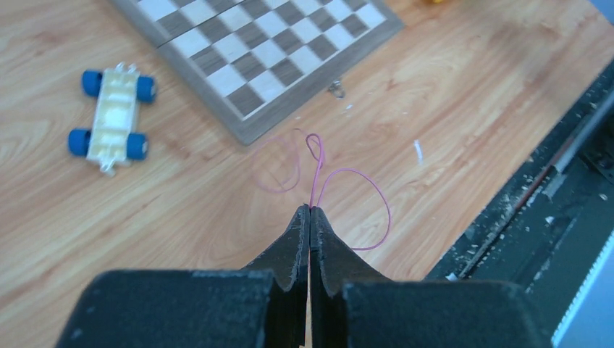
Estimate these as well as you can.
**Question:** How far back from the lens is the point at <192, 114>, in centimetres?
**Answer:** 34.6 centimetres

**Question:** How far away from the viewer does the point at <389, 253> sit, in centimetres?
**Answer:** 35.4 centimetres

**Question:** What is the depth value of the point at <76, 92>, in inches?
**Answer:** 12.7 inches

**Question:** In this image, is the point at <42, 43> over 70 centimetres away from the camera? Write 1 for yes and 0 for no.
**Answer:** 0

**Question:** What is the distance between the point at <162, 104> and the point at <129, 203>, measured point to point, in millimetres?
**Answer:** 113 millimetres

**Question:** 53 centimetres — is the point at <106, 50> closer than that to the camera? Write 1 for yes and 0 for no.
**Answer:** 1

